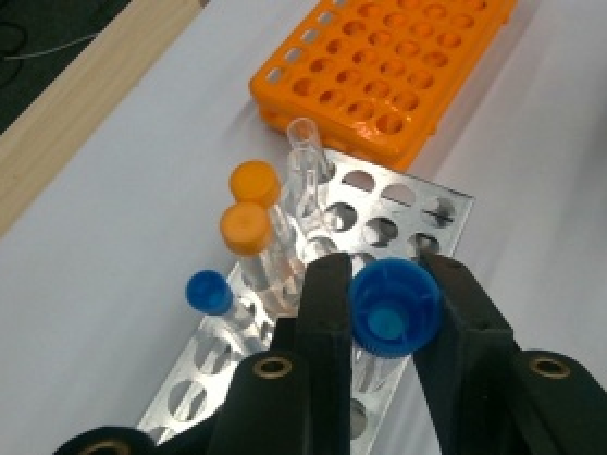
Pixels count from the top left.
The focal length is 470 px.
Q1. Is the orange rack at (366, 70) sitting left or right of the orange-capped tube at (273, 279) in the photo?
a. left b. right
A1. b.

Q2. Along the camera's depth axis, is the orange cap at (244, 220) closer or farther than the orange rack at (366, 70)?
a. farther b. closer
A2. b.

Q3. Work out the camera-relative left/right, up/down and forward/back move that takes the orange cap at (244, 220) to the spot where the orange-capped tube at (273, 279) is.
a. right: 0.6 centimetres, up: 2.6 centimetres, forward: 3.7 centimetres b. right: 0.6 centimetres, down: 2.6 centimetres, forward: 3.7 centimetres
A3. b.

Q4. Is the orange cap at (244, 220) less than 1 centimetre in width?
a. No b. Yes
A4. a.

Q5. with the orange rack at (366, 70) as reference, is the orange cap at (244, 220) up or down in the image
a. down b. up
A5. a.

